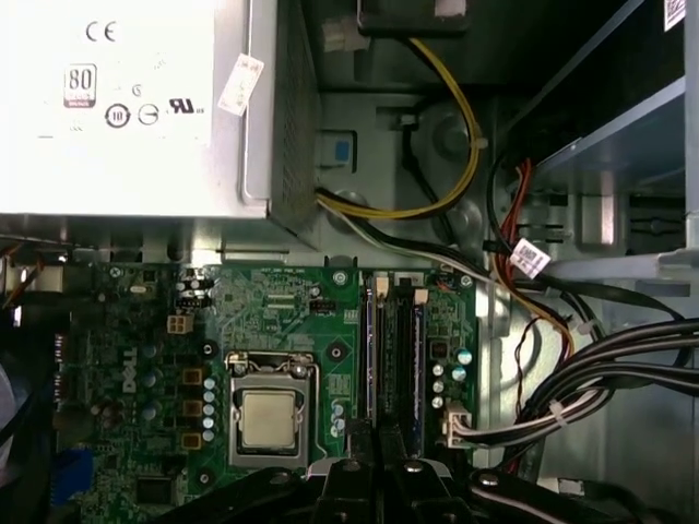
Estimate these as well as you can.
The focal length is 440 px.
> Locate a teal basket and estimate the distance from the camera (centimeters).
I can't find the teal basket in this picture.
